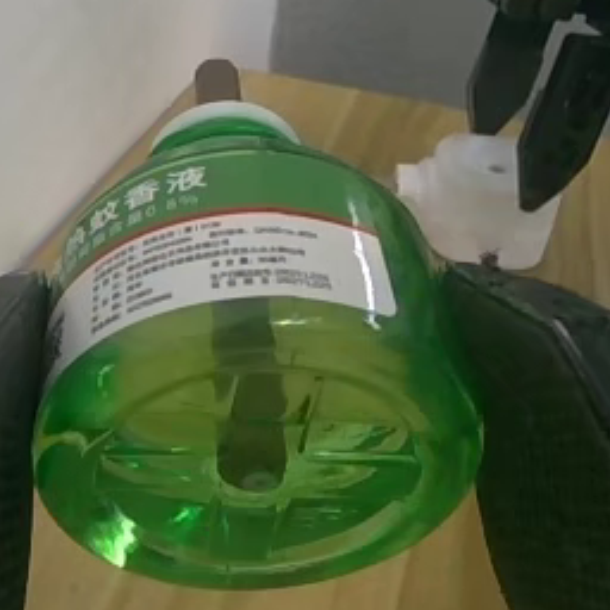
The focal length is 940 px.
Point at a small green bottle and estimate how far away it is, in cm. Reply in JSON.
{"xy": [258, 422], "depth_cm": 8.5}
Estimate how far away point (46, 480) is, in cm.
9.0
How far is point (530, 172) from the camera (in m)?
0.387
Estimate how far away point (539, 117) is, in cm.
37.5
